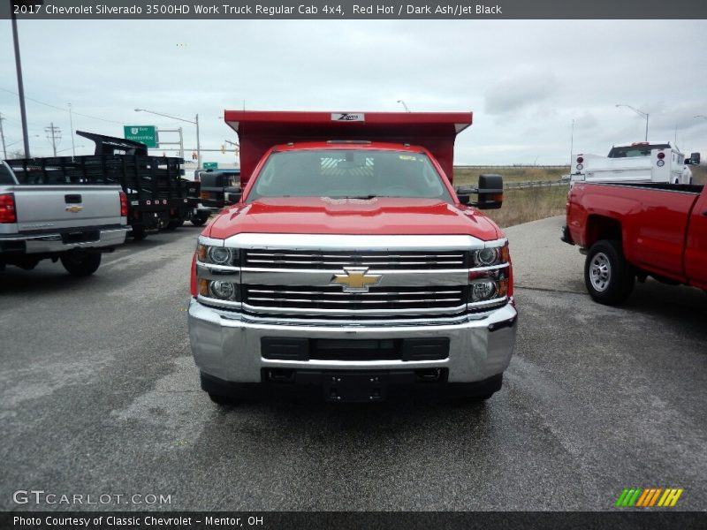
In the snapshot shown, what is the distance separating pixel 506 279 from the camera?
3.12m

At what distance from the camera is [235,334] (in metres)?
2.90

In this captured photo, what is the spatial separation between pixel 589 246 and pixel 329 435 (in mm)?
5206

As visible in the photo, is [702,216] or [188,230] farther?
[188,230]

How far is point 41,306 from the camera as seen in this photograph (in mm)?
6688

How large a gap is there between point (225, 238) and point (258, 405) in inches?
55.0

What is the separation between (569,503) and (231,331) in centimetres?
200

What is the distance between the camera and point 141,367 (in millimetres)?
4457

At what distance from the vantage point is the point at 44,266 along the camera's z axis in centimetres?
1009

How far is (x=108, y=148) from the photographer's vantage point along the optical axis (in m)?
15.3

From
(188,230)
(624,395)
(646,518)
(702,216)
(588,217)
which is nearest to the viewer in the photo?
(646,518)

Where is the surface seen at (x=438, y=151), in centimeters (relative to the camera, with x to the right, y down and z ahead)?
(103, -137, 619)

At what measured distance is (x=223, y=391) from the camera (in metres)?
3.14

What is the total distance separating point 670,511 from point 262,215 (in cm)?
273

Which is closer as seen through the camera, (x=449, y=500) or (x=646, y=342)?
(x=449, y=500)

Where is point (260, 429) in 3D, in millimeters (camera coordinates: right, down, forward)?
(-608, 1075, 3357)

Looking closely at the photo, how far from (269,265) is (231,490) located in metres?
1.21

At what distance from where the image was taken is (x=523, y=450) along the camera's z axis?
3.13 metres

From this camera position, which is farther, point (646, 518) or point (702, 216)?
point (702, 216)

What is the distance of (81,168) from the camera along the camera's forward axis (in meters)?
13.6

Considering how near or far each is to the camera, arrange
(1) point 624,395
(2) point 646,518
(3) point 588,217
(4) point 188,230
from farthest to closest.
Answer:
(4) point 188,230
(3) point 588,217
(1) point 624,395
(2) point 646,518

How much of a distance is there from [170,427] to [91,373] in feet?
4.49

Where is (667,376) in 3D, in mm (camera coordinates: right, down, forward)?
(2654, 944, 4348)
